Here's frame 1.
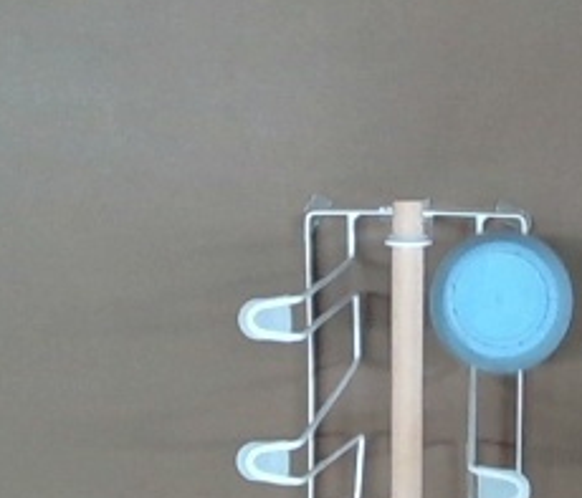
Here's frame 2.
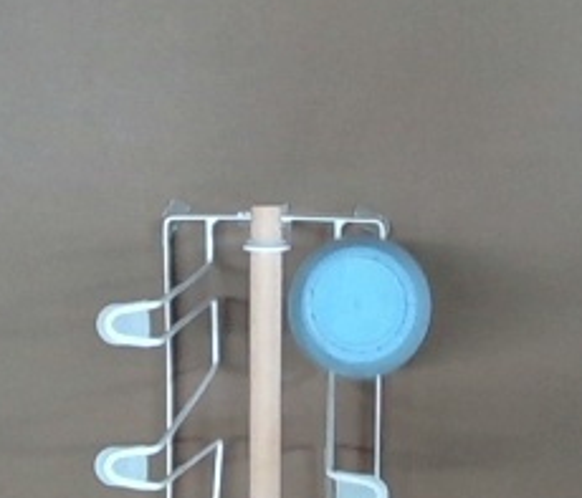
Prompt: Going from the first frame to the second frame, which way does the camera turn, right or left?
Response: right

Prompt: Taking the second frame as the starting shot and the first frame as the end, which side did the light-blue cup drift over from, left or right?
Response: left

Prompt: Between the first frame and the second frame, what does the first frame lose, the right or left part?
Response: right

